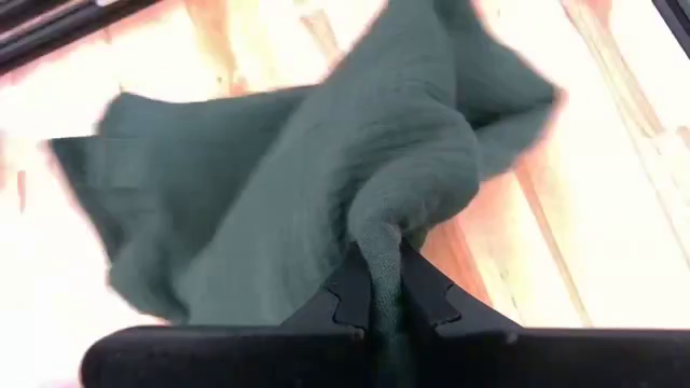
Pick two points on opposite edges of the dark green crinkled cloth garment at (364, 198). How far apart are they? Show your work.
Actual size ≈ 30.9 cm
Opposite edges: (114, 286), (536, 138)
Size in the image = sqrt((536 - 114)^2 + (286 - 138)^2) = 447 px
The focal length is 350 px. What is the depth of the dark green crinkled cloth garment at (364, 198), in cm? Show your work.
Distance = focal length * actual size / size in the image = 350 * 30.9 / 447 = 24.2 cm
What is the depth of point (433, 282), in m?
0.075
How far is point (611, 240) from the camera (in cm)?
23.0
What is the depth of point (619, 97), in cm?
24.5
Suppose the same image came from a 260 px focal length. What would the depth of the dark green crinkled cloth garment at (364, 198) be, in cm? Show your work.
Distance = focal length * actual size / size in the image = 260 * 30.9 / 447 = 18.0 cm
